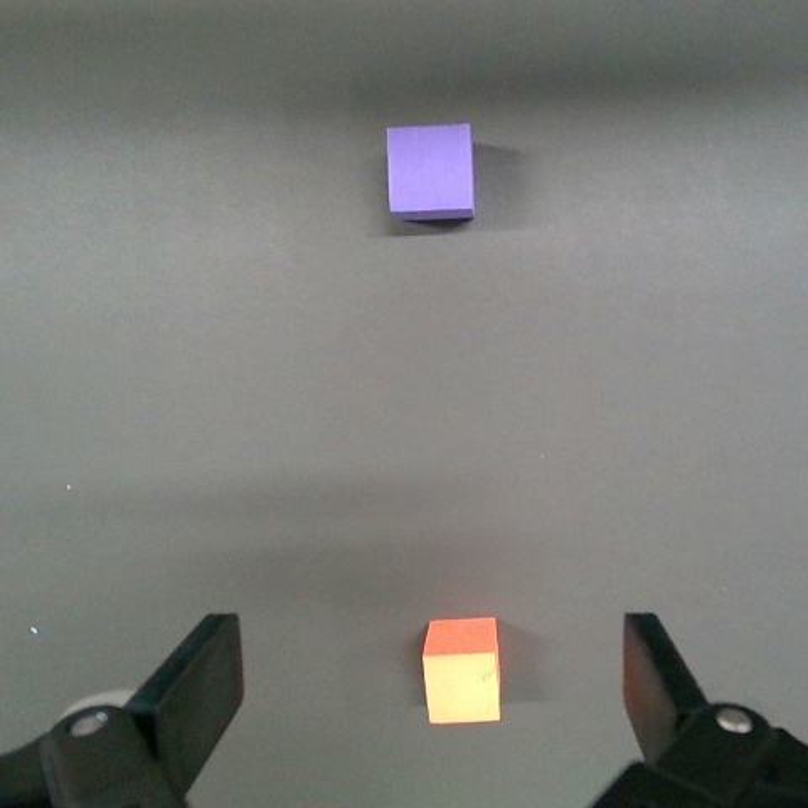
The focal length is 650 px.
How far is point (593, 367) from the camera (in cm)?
54.9
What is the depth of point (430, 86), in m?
0.52
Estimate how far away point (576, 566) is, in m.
0.58
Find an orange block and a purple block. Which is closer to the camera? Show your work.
Orange block: at (460, 647), depth ≈ 55.6 cm
Purple block: at (430, 159), depth ≈ 47.6 cm
Depths: 47.6 < 55.6
Answer: purple block
